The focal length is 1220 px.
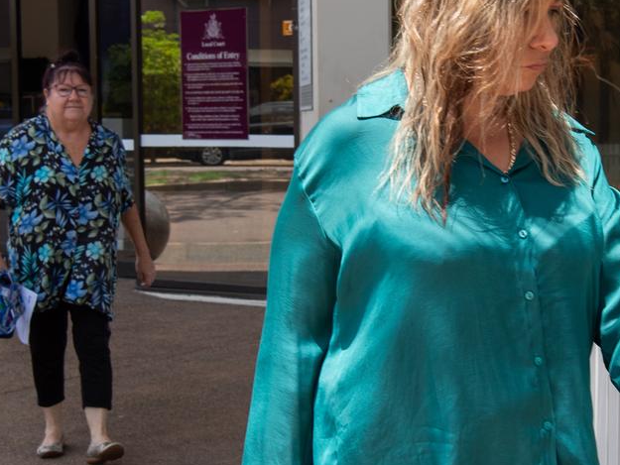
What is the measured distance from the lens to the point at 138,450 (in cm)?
591

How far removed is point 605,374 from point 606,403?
88 mm

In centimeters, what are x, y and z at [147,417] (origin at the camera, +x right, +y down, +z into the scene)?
(-86, 98, 652)

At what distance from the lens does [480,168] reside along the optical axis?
78.7 inches

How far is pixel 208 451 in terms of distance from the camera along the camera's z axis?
5871 millimetres

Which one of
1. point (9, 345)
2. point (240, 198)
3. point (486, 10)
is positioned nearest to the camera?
point (486, 10)

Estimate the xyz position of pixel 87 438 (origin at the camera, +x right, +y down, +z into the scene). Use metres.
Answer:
(-1.11, 1.03, 6.16)

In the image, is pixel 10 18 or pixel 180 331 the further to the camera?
pixel 10 18

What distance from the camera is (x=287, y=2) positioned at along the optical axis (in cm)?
1005

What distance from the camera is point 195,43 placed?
10.5 meters

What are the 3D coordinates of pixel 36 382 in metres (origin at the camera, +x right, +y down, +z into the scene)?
(-1.29, 0.70, 5.79)

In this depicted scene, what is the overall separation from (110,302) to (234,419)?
1.09 metres

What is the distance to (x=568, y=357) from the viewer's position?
200cm

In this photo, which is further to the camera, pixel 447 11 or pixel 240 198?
pixel 240 198

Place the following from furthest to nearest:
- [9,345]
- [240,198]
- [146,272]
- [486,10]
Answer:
[240,198] → [9,345] → [146,272] → [486,10]

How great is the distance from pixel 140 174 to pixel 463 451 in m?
9.15

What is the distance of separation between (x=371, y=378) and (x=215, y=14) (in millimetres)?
8700

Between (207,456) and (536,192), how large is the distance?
4.02m

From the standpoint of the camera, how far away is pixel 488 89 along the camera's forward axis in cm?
194

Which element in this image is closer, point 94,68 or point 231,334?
point 231,334

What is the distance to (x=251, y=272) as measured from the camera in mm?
10328

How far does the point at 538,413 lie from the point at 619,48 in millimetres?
8006

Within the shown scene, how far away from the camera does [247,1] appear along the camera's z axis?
33.5ft
